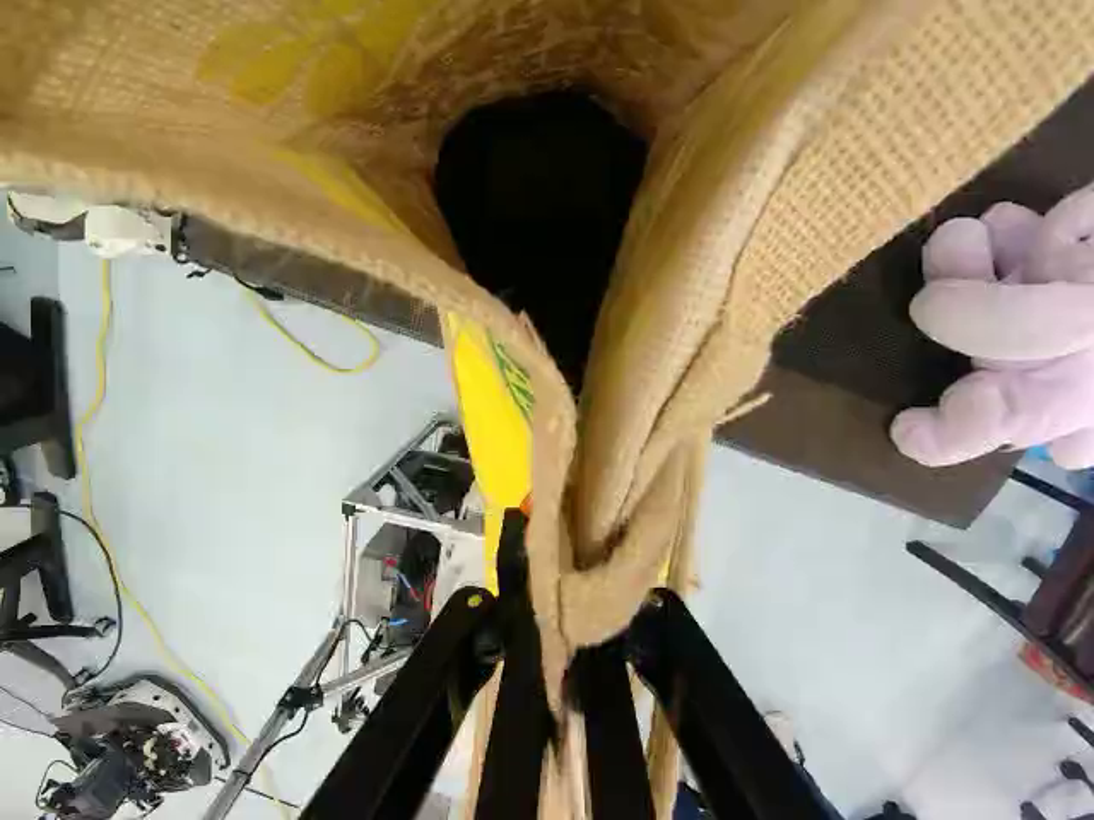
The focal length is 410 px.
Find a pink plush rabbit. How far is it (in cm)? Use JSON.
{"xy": [1004, 298], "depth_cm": 33.9}
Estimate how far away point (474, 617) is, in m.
0.120
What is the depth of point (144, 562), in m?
1.398
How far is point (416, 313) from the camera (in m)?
0.487
